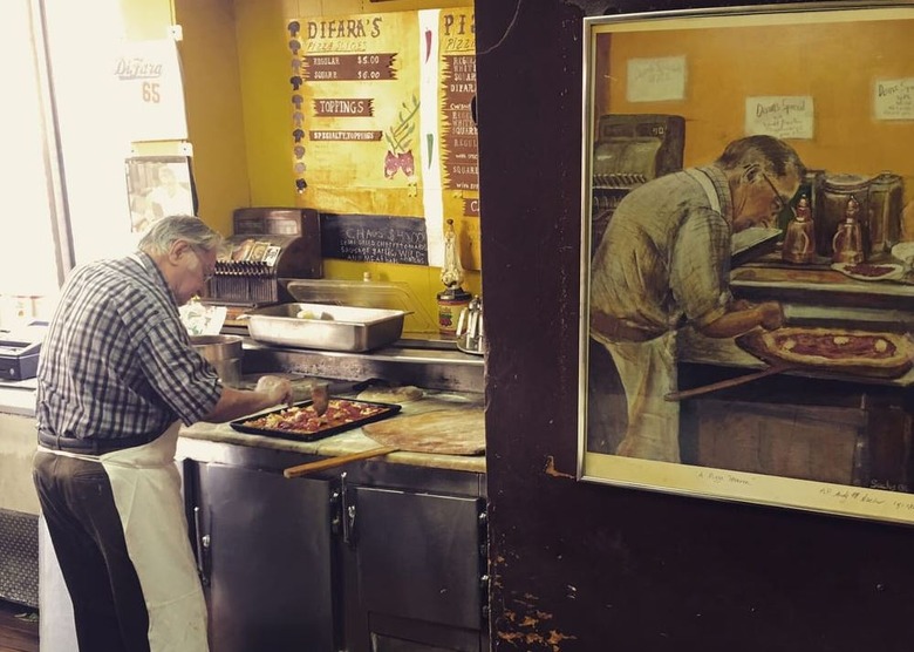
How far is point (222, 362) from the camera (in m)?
3.564
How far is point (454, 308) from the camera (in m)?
3.596
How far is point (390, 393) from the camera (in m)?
3.416
